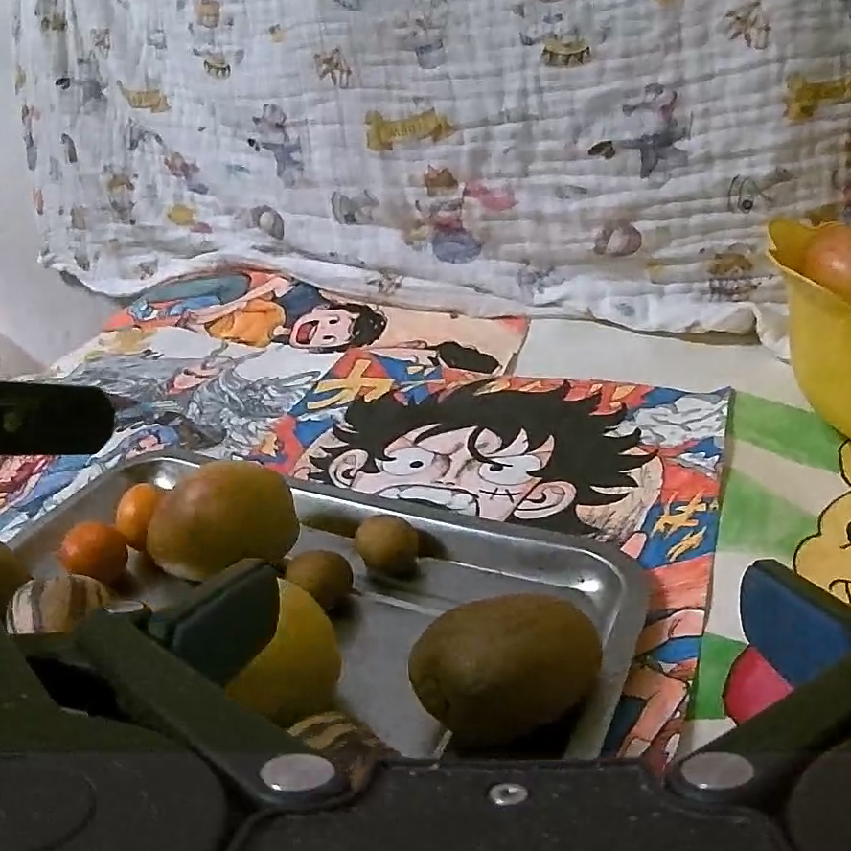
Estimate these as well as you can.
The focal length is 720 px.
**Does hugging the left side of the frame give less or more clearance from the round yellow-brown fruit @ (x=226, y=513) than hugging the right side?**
less

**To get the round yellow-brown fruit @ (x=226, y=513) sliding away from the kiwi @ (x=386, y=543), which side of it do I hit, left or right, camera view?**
right

